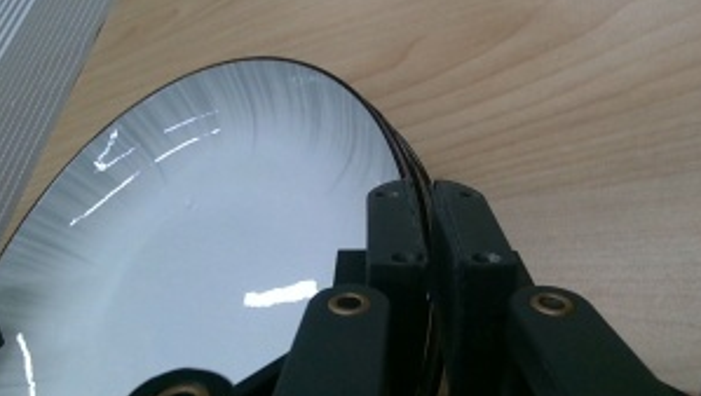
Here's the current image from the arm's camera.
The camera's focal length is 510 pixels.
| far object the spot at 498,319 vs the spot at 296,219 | the spot at 296,219 |
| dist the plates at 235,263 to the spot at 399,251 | 11.7 centimetres |
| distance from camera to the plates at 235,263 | 18.5 centimetres |
